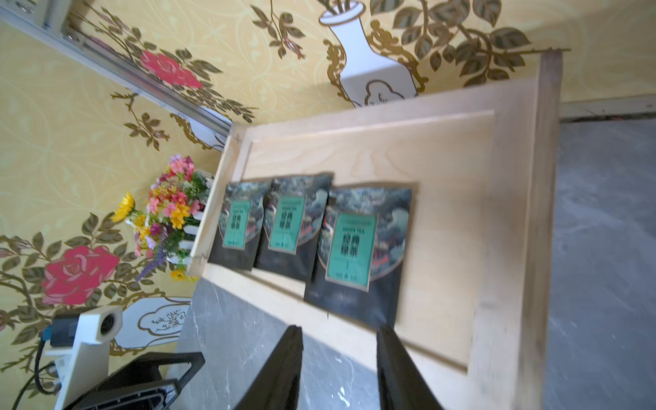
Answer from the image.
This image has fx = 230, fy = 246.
- Tell me whether the black tea bag @ [352, 286] sits left of the fingers.
- no
- How far forward of the tool tip is the black tea bag @ [352, 286], along the tool axis (centimeters)? A rough figure will do. Don't use digits.
- six centimetres
